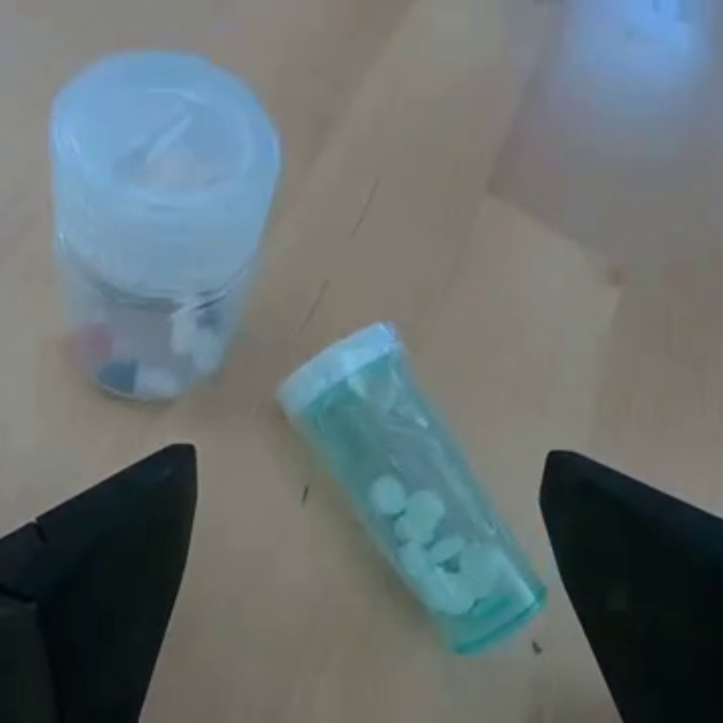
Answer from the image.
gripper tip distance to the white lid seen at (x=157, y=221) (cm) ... 5.4
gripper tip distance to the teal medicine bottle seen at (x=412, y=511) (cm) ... 2.4
